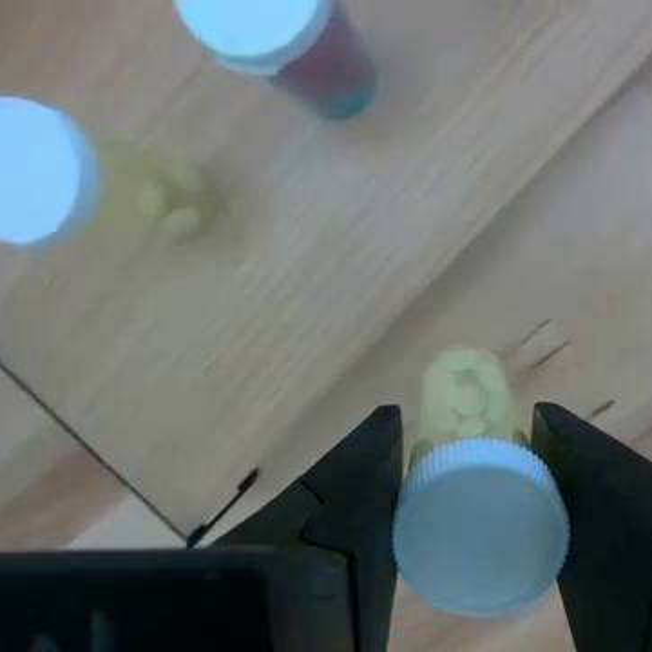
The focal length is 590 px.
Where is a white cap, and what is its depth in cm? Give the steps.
Position in the image: (482, 518)
Edges: (480, 439), (480, 616)
Size in pixels = 616 - 439 = 177 px
Physical size ≈ 2.6 cm
Depth = focal length · physical size / size in pixels = 590 · 2.6 / 177 = 8.7 cm
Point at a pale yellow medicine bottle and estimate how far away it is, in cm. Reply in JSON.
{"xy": [47, 182], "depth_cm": 10.8}
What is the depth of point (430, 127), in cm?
15.8
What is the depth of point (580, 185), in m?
0.20
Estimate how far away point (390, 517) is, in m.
0.09
